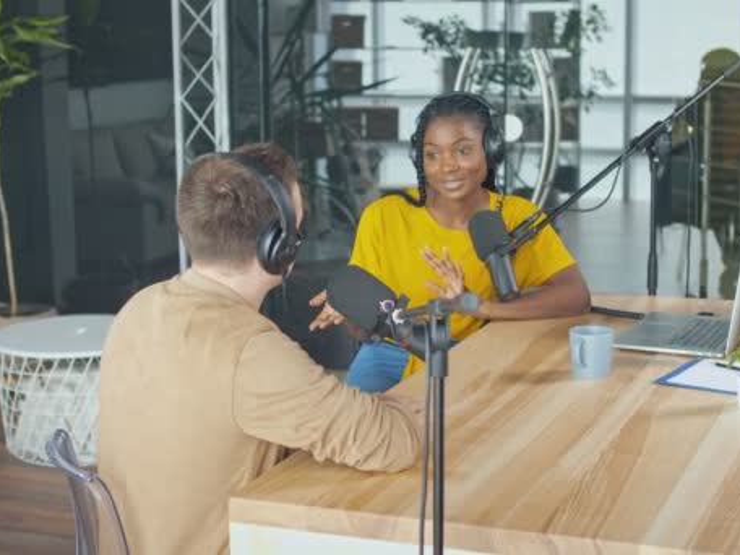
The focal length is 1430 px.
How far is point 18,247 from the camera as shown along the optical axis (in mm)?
6015

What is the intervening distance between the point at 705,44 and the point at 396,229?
2.36m

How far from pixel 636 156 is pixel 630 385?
9.71 feet

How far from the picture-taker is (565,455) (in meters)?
2.16

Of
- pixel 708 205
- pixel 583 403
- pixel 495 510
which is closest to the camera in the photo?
pixel 495 510

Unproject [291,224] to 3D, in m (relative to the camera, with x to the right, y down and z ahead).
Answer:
(-0.11, -0.07, 2.03)

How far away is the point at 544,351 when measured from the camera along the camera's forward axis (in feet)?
9.35

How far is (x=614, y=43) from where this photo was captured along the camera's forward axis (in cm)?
530

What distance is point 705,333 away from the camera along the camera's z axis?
297 centimetres

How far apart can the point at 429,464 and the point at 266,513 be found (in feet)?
0.91

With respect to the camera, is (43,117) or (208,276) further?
(43,117)

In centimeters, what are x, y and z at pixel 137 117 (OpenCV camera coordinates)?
(-95, -65, 585)

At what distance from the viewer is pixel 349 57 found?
5.70 meters

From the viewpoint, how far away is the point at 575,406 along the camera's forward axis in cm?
244

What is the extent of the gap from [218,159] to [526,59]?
3.53 m

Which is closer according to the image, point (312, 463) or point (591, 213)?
point (312, 463)

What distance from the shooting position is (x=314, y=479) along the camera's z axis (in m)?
2.05

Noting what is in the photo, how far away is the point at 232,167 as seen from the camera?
2.03 m

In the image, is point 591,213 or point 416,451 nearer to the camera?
point 416,451

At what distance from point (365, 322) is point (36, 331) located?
10.1ft

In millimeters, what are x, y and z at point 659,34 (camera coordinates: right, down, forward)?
(1067, -894, 5232)

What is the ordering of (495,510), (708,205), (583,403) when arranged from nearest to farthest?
(495,510) < (583,403) < (708,205)

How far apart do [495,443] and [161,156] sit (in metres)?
3.85
